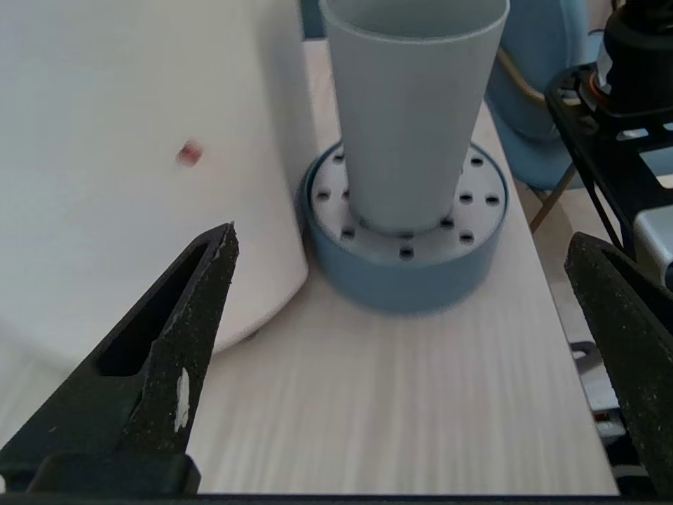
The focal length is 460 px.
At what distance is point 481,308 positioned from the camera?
10.70 inches

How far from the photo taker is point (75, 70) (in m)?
0.131

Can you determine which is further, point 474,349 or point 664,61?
point 664,61

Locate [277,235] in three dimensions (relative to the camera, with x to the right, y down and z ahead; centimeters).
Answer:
(-2.9, -0.9, 22.9)

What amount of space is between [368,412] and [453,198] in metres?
0.125

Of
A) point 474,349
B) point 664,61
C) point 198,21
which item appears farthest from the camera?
point 664,61

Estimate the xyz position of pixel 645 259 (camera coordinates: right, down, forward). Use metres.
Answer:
(0.256, 0.006, 0.361)

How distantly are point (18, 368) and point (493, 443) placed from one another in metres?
0.274

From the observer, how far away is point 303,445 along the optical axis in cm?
23.2

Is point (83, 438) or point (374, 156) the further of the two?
point (374, 156)

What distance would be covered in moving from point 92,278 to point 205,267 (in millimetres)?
104

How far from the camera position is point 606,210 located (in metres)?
0.426

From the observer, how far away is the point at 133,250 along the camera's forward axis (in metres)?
0.183

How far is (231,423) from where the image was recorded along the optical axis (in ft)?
0.798

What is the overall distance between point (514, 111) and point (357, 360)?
2.485 feet

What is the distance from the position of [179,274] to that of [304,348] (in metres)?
0.168

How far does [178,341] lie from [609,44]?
48.0 centimetres

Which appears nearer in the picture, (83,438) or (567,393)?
(83,438)

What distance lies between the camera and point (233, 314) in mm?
238

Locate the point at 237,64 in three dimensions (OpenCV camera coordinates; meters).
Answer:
(-0.035, -0.067, 0.164)

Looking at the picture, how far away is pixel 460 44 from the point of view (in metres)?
0.163

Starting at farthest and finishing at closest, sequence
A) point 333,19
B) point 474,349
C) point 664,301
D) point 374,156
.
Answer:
point 474,349
point 374,156
point 333,19
point 664,301

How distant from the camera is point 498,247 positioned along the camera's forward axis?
30.1 cm
